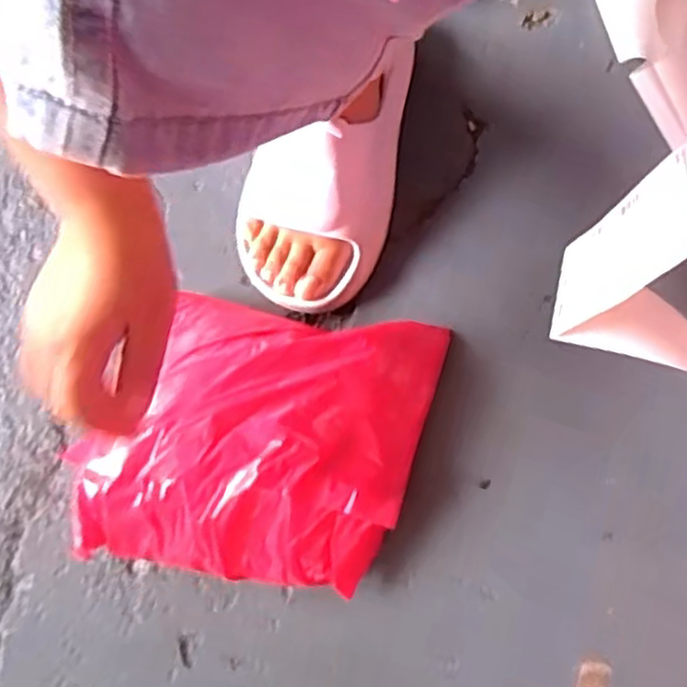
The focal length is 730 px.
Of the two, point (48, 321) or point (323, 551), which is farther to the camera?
point (323, 551)

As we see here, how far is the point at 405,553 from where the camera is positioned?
528 millimetres

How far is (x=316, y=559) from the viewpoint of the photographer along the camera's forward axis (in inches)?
20.02

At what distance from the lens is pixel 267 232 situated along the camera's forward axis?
0.549 meters

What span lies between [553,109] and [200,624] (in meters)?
0.450

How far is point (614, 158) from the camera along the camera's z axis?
0.538 m

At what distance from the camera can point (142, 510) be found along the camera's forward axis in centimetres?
51.0

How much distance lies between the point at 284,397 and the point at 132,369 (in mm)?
113

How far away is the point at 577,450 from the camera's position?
1.706 ft

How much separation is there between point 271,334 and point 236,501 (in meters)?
0.105

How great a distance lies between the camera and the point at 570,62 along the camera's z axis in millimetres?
558

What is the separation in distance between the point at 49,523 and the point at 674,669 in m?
0.434

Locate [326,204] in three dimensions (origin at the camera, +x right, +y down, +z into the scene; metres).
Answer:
(-0.010, -0.099, 0.518)

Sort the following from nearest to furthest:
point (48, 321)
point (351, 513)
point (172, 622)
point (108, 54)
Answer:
point (108, 54)
point (48, 321)
point (351, 513)
point (172, 622)

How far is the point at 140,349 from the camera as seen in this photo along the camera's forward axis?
40.9 centimetres

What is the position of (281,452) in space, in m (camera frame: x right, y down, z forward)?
(-0.033, 0.063, 0.492)

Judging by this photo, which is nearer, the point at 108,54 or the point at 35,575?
the point at 108,54

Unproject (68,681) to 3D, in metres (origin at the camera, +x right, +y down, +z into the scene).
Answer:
(-0.168, 0.211, 0.568)

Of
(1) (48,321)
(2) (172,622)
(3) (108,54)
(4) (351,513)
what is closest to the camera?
(3) (108,54)

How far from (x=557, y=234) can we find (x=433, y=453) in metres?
0.186

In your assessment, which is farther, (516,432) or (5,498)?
(5,498)

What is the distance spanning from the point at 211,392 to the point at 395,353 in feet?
0.391

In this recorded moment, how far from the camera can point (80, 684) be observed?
0.566 metres
